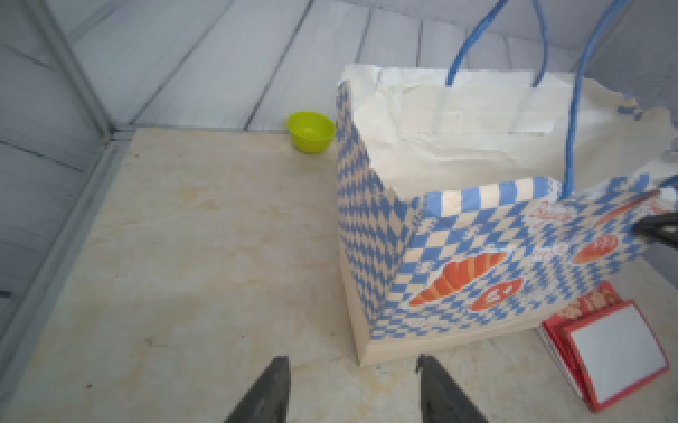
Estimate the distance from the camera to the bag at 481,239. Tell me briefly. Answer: I'd estimate 13.9 cm.
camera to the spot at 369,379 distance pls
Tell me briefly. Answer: Depth: 29.7 cm.
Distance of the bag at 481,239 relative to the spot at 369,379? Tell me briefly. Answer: I'd say 24.7 cm.
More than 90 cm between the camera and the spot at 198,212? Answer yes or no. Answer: No.
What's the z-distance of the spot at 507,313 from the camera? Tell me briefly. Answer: Depth: 25.6 cm.
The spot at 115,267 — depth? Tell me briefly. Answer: The camera is 34.0 cm from the spot at 115,267.
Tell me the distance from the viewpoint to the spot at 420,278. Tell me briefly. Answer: The camera is 15.4 cm from the spot at 420,278.
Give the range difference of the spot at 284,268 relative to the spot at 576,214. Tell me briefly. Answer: That's about 23.2 cm.
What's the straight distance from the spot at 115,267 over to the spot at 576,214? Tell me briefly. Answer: roughly 49.5 cm
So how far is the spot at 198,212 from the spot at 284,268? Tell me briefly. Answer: That's roughly 17.6 cm.
